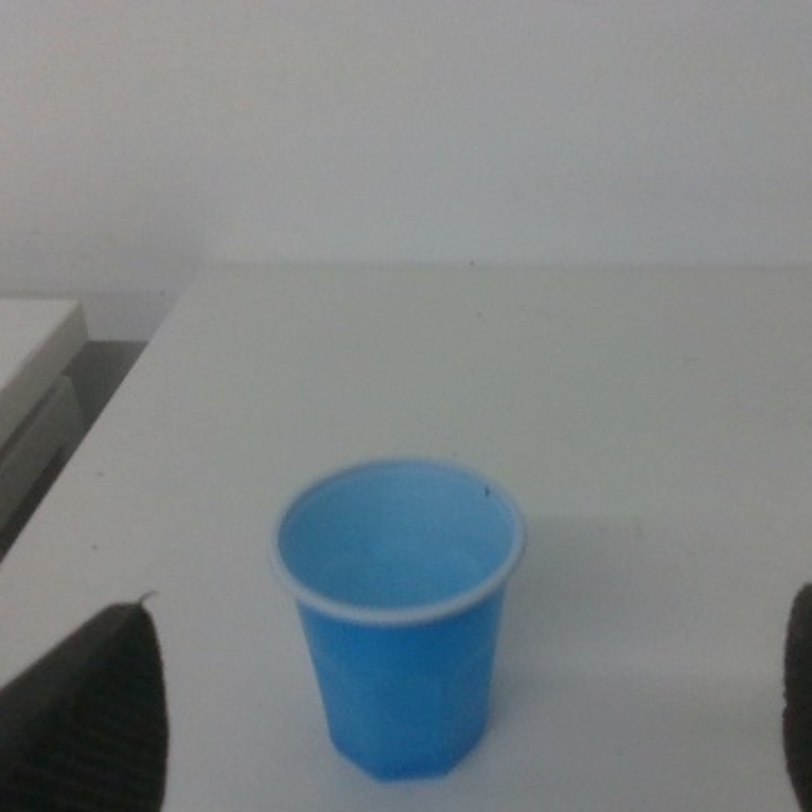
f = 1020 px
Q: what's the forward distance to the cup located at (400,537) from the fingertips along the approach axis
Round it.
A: About 7 inches.
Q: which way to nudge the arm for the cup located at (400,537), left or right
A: Left.
